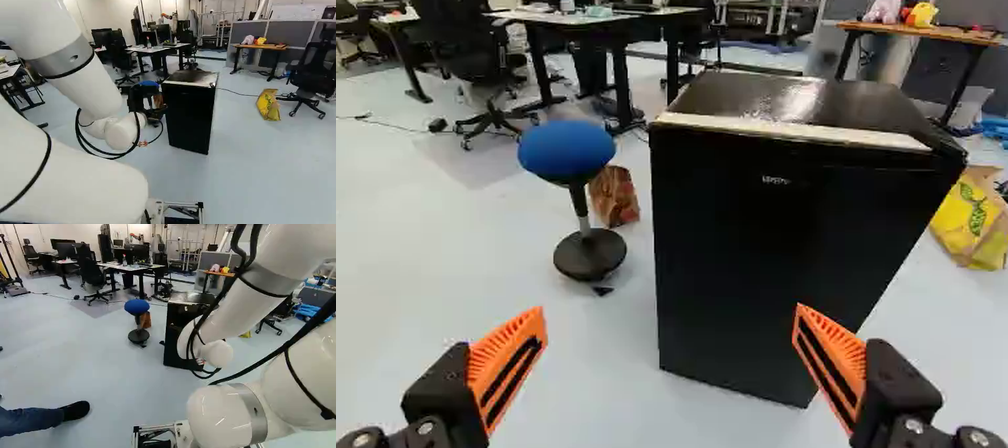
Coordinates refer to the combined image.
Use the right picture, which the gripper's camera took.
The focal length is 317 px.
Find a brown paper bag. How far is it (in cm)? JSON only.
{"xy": [615, 195], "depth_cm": 147.0}
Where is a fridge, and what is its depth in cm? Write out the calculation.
Location: (779, 231)
Opposite edges: (649, 143), (881, 296)
Span in pixels = √((881 - 649)² + (296 - 143)²) = 278 px
True span ≈ 51.7 cm
Depth = focal length · true span / span in pixels = 317 · 51.7 / 278 = 59.0 cm
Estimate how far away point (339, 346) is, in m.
1.099
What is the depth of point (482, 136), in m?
2.618
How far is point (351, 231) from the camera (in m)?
1.647
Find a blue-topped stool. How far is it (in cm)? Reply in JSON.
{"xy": [565, 153], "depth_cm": 93.5}
